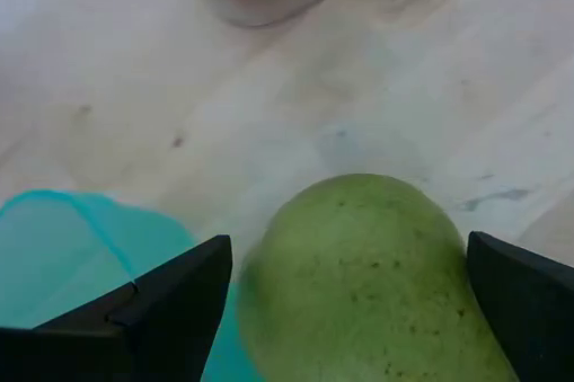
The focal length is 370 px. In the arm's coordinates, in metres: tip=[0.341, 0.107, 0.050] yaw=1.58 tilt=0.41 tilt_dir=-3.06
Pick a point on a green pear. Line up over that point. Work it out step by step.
Green pear: at (368, 281)
Where the gripper would land: (347, 246)
Gap right in the picture: about 0.005 m
Gap up in the picture: about -0.008 m
Picture right, in the arm's axes = (cos(yaw), sin(yaw)) = (cos(1.58), sin(1.58)) = (-0.009, 1.000)
Picture up, in the arm's axes = (-sin(yaw), cos(yaw)) = (-1.000, -0.009)
Move = gap right * picture right + gap up * picture up = 0.005 * (-0.009, 1.000) + (-0.008) * (-1.000, -0.009) = (0.008, 0.005) m
Goal = tip + move = (0.341, 0.107) + (0.008, 0.005) = (0.349, 0.112) m
Length of the move = sqrt(0.008^2 + 0.005^2) = 0.009 m
Lined up before the move (within 0.02 m)? 0.009 < 0.02, so yes
